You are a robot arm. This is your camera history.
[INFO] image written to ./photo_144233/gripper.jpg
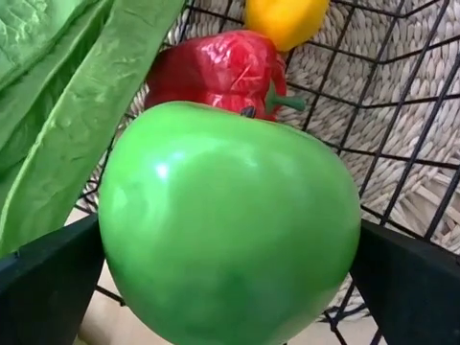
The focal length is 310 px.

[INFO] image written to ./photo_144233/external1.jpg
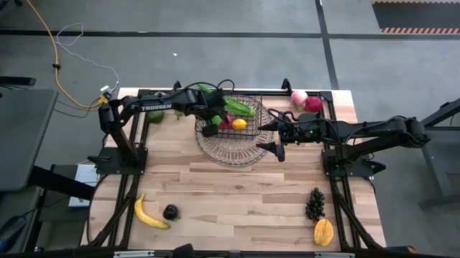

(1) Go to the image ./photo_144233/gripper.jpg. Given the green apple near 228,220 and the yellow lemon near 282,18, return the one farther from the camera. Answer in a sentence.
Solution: It's the yellow lemon.
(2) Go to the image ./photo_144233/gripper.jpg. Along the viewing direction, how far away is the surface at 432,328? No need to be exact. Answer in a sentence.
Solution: I'd say 7 centimetres.
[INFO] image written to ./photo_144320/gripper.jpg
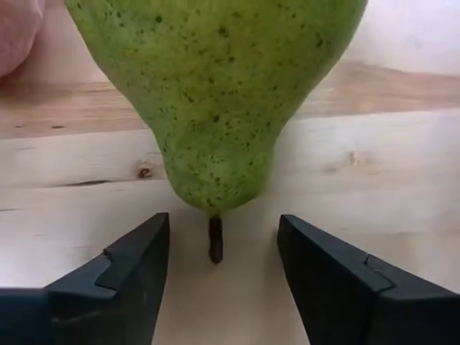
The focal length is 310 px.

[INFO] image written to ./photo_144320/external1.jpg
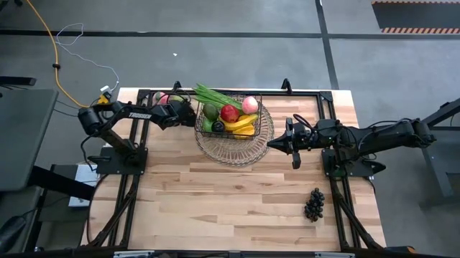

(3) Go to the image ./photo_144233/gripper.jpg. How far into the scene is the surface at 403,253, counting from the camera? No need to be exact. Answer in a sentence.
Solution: It's 8 centimetres away.
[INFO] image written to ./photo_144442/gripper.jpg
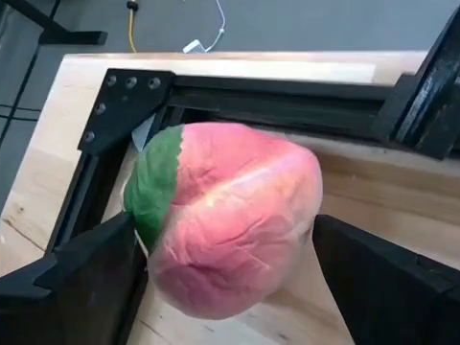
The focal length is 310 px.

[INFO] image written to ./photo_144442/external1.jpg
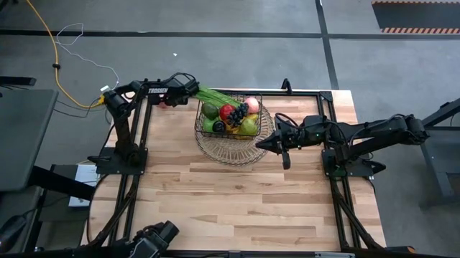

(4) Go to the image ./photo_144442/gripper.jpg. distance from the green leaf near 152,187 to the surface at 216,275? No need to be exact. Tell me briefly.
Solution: ~3 centimetres
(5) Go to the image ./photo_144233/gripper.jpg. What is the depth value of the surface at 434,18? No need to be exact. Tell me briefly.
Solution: 20 centimetres or so.
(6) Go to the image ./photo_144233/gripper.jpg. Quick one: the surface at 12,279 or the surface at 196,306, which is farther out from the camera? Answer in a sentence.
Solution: That's the surface at 196,306.
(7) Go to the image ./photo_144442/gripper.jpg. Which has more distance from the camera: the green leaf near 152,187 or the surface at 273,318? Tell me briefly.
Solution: Farther: the surface at 273,318
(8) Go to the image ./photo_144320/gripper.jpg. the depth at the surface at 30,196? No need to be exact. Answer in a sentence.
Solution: That's 11 centimetres.
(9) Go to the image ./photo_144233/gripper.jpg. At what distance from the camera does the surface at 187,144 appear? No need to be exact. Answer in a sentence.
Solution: It's roughly 8 centimetres from the lens.
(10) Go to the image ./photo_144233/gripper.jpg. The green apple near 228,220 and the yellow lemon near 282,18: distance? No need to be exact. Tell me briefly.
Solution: Close to 14 centimetres.
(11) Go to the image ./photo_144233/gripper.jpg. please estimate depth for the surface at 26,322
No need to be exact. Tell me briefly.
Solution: About 6 centimetres from the camera.
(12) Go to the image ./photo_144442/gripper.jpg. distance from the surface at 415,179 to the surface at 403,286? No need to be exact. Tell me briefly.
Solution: Straight line: 8 centimetres.
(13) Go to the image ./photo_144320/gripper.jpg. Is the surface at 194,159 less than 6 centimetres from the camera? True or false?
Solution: false
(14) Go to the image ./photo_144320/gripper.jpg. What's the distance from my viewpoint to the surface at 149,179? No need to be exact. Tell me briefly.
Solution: Estimated at 12 centimetres.
